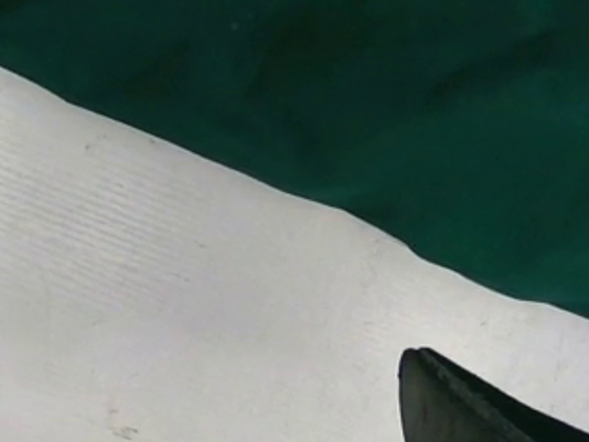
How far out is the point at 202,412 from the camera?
302 mm

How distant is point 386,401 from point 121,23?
194 mm

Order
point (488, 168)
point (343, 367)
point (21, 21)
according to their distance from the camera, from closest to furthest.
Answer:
point (21, 21) → point (488, 168) → point (343, 367)

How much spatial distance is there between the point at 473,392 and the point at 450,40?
143 mm

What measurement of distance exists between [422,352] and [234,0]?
0.469 ft

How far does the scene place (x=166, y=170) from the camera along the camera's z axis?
26.3 centimetres

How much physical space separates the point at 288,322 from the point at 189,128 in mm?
93

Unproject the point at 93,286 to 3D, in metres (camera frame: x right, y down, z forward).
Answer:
(-0.076, 0.025, 0.271)

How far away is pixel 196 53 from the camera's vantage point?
0.242 m

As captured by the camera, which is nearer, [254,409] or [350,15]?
[350,15]

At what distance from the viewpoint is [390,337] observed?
31.4 centimetres

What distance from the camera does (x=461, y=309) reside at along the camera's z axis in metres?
0.318

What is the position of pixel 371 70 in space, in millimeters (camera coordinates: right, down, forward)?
(24, -47, 240)

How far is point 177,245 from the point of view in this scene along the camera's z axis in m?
0.275

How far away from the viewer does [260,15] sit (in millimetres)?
241

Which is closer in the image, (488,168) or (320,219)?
(488,168)

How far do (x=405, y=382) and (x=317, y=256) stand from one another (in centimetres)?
14.6

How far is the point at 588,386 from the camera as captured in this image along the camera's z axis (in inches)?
13.88

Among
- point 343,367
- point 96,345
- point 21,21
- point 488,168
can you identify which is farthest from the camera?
point 343,367

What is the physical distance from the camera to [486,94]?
23.0 centimetres

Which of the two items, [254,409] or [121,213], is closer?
[121,213]

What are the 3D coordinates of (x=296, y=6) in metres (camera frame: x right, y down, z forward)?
(0.000, -0.068, 0.241)

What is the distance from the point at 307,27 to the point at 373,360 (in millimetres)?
145
